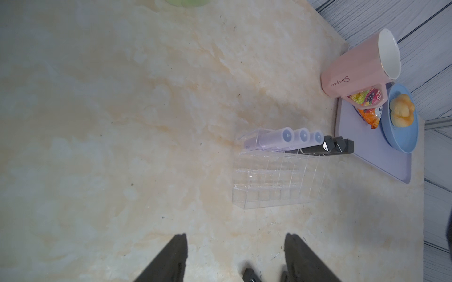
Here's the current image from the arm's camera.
Q1. Suppose the planner flips the frame vertically. Which side, left or right, holds the pink mug?
A1. right

Q2. Would a small pan to the right move the pink mug closer to the edge of the picture?
A2. no

